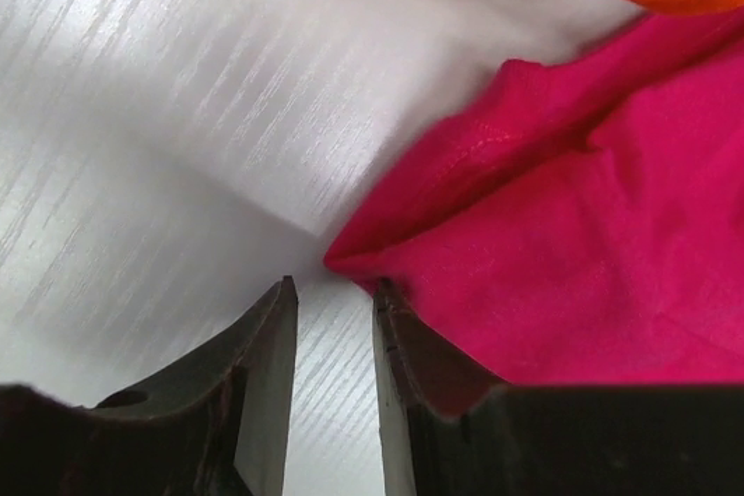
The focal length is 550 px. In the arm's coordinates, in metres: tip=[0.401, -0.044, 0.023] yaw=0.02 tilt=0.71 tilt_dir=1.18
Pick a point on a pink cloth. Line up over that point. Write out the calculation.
Pink cloth: pixel (592, 227)
Spot straight below the gripper: (325, 284)
Error right in the image ~ 0.067 m
Error up in the image ~ 0.018 m
Image right, in the arm's axes = (cos(yaw), sin(yaw)) = (cos(0.02), sin(0.02)) = (1.000, 0.020)
Image up, in the arm's axes = (-sin(yaw), cos(yaw)) = (-0.020, 1.000)
Move = error right * image right + error up * image up = 0.067 * (1.000, 0.020) + 0.018 * (-0.020, 1.000) = (0.067, 0.019) m
New position = tip + move = (0.401, -0.044) + (0.067, 0.019) = (0.468, -0.025) m
Length of the move = sqrt(0.067**2 + 0.019**2) = 0.070 m
Lined up before the move (within 0.02 m)? 0.070 >= 0.02, so no
